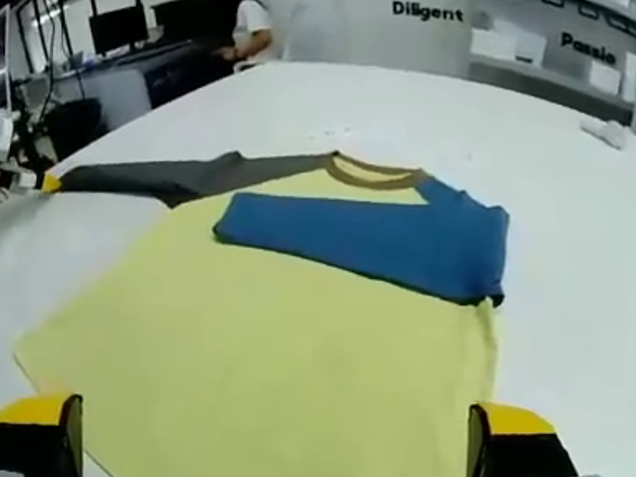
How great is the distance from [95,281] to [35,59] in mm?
6708

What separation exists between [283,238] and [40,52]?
21.690 ft

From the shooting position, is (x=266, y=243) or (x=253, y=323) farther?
(x=266, y=243)

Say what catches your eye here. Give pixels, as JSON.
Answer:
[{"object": "white table", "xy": [623, 275]}]

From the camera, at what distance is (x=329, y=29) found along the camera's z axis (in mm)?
2257

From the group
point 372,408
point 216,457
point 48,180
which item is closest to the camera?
point 216,457

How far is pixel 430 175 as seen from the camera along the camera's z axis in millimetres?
429

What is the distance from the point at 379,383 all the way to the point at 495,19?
7.622ft

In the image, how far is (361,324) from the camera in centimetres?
25.9

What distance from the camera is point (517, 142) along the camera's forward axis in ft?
1.80

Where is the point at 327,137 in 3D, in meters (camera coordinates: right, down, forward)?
(0.018, -0.161, 0.545)

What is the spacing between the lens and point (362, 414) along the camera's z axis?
203 mm

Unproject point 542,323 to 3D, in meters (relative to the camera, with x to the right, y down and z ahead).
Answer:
(0.195, 0.070, 0.251)

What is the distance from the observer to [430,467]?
0.17 meters

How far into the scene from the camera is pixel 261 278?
29.9 centimetres

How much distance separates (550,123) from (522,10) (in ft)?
6.45

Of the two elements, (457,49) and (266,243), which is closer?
(266,243)

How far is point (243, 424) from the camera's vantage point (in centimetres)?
19.6
